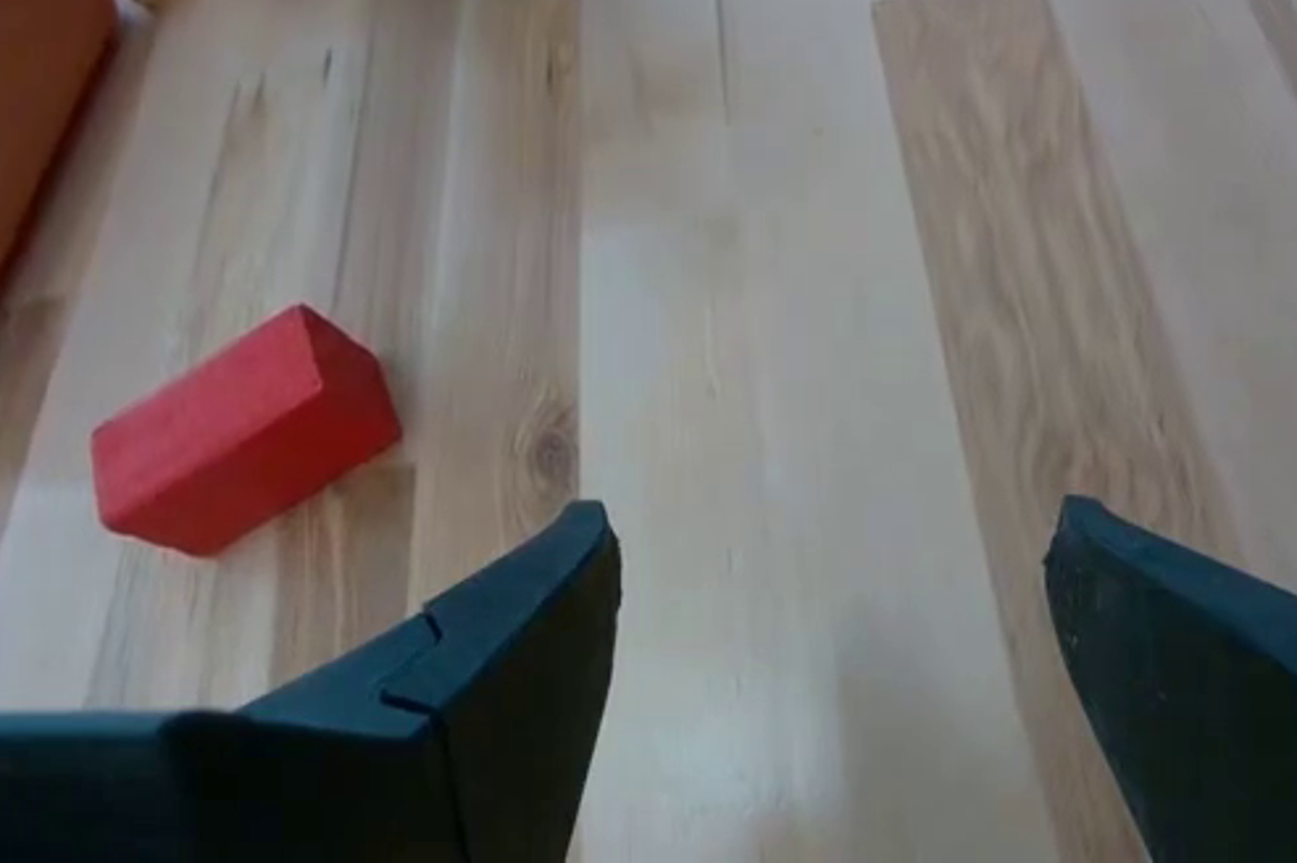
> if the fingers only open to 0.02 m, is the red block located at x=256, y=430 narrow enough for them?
No
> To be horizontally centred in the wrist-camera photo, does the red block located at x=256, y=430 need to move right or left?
Right
